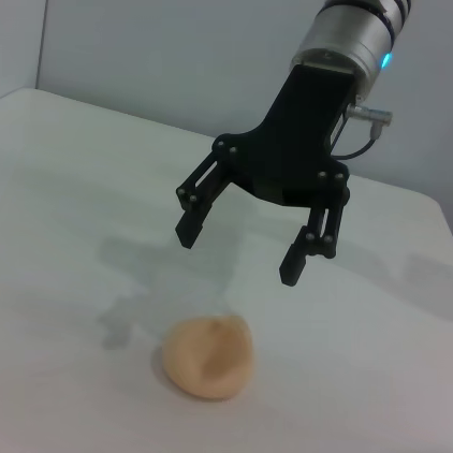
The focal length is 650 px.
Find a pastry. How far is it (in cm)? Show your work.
Location: (209, 356)
Edge pixels: (161, 362), (253, 355)
Apparent size = √((253 - 161)² + (362 - 355)²) = 92 px
Physical size ≈ 6.2 cm
Distance from the camera = focal length × physical size / apparent size = 650 × 6.2 / 92 = 43.8 cm
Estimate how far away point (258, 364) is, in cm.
46.6
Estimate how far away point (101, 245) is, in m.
0.567
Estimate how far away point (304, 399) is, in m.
0.443
